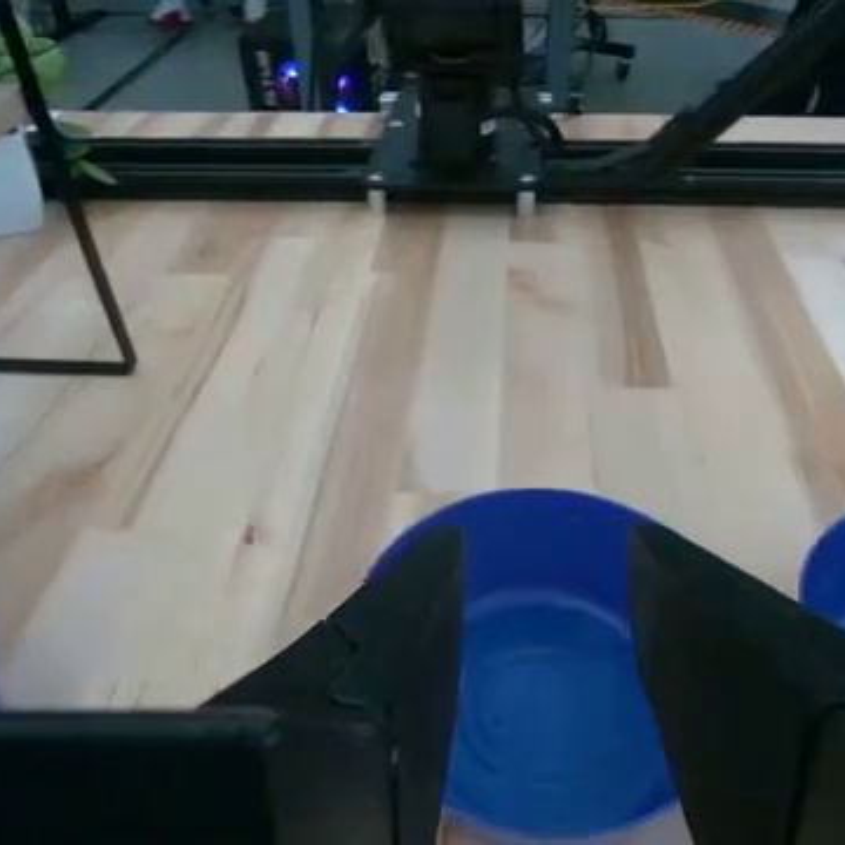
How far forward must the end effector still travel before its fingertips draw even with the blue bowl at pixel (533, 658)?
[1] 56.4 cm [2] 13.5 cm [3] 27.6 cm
[2]
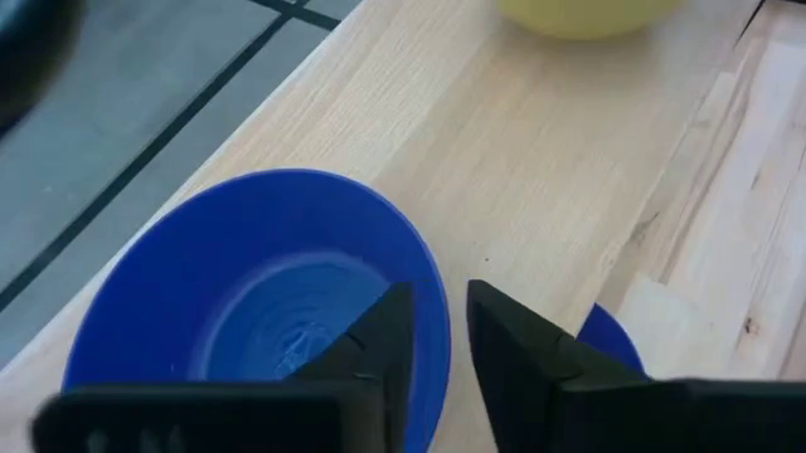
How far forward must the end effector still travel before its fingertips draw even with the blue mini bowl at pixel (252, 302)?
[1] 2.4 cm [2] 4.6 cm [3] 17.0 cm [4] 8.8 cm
[2]
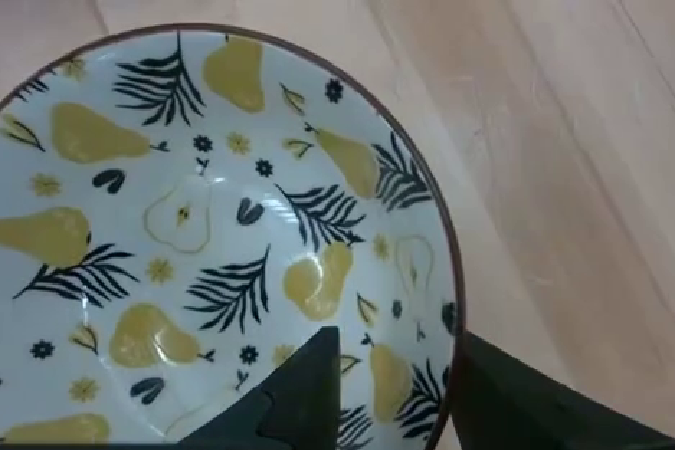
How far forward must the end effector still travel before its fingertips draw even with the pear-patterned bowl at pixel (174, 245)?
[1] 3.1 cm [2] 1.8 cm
[1]
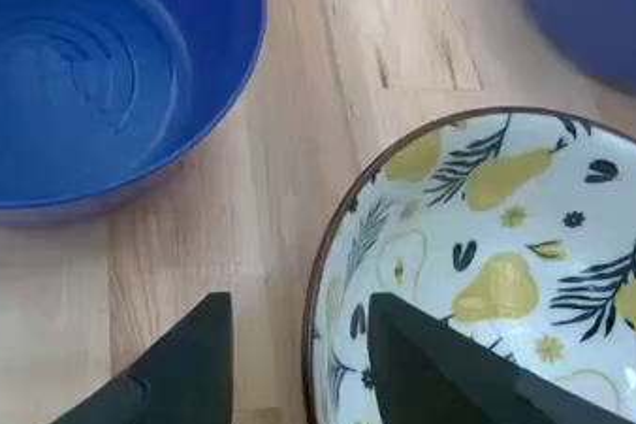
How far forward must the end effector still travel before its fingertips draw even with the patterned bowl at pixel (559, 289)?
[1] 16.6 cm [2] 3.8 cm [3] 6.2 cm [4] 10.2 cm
[3]
